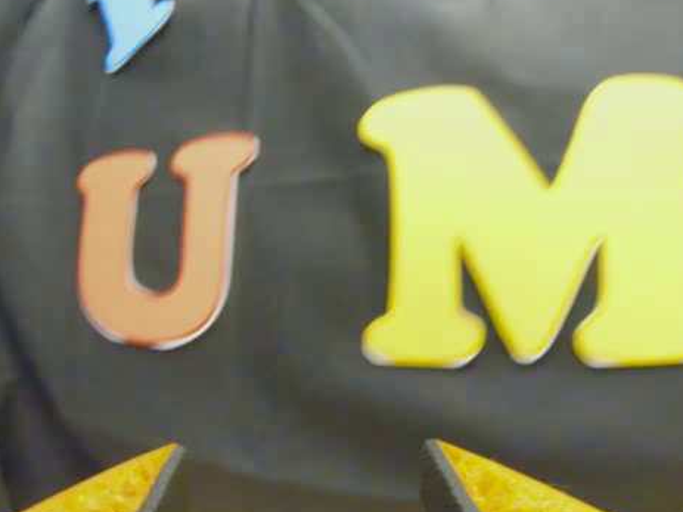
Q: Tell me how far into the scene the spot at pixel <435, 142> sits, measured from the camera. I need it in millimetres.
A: 523 millimetres.
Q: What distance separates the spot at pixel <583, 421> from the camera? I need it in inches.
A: 16 inches.
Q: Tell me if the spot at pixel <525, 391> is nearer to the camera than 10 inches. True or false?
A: False.
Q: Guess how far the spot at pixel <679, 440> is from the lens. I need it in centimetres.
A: 35 centimetres.
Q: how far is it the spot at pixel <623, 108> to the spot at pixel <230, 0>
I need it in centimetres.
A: 63 centimetres.
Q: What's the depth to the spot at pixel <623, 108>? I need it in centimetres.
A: 44 centimetres.
